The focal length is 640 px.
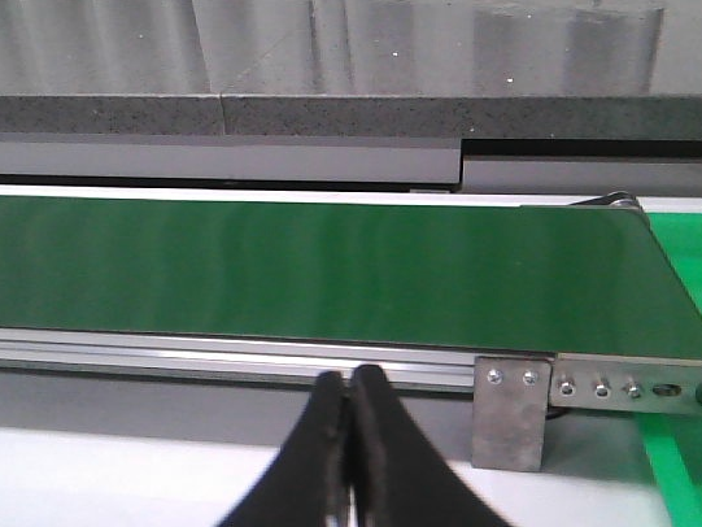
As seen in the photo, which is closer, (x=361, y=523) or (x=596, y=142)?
(x=361, y=523)

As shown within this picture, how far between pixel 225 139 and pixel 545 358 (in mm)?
413

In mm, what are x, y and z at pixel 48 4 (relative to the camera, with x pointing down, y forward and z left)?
(-447, 1094, 522)

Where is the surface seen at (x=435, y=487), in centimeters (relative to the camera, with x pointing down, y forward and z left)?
(2.6, 7.6, -1.0)

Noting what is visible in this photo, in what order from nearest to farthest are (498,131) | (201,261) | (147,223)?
(201,261) < (147,223) < (498,131)

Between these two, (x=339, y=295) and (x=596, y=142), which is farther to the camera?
(x=596, y=142)

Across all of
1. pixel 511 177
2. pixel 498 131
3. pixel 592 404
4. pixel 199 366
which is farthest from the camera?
pixel 511 177

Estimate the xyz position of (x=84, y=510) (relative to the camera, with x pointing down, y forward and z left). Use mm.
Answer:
(117, 308, 126)

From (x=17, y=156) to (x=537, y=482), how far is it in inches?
22.98

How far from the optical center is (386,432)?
8.9 cm

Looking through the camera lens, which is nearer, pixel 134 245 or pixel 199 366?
pixel 199 366

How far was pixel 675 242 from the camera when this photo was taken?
0.476 metres

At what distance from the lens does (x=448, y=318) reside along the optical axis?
31.3 cm

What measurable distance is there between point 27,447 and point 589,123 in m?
0.475

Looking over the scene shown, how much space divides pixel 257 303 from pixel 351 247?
0.242 ft

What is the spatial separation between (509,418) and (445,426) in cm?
5.3

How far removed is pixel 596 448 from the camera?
330mm

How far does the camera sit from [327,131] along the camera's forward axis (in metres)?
0.582

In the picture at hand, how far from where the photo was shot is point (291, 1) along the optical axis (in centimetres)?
107.3

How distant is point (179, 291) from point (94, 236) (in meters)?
0.095

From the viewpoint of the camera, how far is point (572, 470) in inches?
12.59

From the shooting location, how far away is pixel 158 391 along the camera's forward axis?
0.377 meters

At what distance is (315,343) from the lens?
30.3cm
